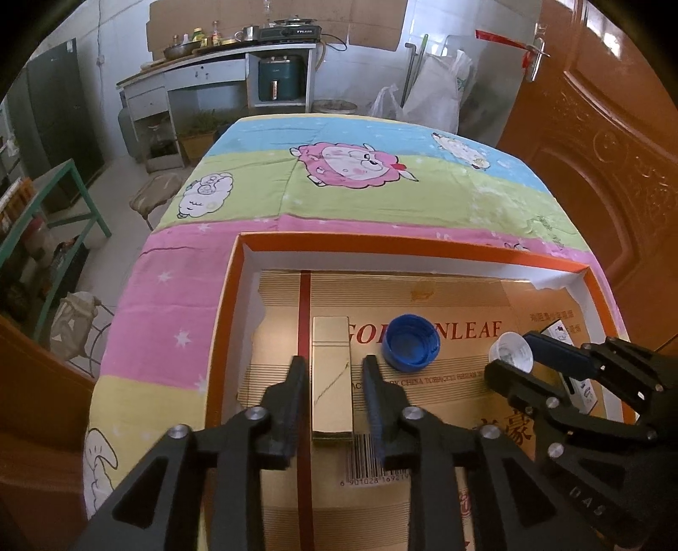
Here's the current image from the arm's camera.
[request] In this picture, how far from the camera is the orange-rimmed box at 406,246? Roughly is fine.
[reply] 15 centimetres.
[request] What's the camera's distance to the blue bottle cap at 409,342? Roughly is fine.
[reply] 13 centimetres.
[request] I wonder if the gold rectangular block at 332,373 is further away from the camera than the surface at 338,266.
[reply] No.
